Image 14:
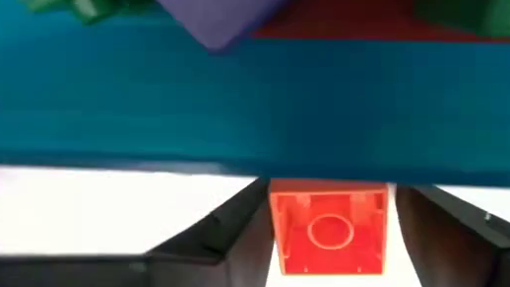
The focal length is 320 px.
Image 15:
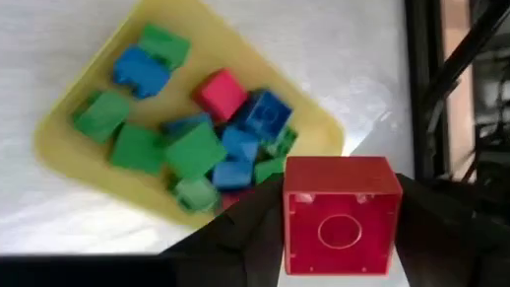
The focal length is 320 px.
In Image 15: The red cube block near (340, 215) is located 20 mm from the end effector's fingertips.
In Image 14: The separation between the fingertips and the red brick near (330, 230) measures 20 mm.
